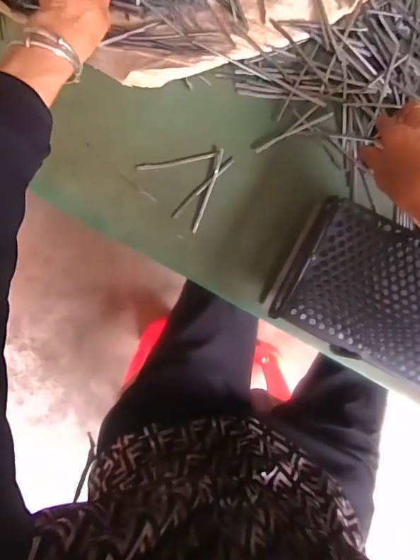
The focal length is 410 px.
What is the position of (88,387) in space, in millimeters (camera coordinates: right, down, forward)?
(-330, 293, 1112)

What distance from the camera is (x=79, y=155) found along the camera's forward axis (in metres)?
0.49

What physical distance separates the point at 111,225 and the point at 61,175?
8.2 cm

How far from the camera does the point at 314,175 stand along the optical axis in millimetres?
507

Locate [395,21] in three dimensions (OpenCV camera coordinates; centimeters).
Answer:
(22.6, -31.5, 49.8)

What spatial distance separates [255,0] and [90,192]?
0.30m

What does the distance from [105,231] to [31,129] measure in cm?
19.5

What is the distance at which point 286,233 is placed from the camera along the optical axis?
514 mm

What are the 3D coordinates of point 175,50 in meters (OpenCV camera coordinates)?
(-0.041, -0.268, 0.477)

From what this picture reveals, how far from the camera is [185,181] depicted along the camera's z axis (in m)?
0.51

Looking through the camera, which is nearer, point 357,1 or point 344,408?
point 357,1

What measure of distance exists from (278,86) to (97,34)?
219 millimetres

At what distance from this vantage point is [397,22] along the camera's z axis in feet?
1.63

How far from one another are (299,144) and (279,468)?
15.05 inches

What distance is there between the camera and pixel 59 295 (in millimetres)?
1121

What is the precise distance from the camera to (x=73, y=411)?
1.11 m

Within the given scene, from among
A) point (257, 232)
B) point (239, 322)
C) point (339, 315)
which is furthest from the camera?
point (239, 322)

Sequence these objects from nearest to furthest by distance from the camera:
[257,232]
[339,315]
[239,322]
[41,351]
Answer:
[339,315]
[257,232]
[239,322]
[41,351]

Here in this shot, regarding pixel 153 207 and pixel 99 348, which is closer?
pixel 153 207

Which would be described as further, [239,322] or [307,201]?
[239,322]

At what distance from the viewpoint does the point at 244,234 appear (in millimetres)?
507

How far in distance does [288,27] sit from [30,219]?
0.83m

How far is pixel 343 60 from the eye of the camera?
0.48 metres
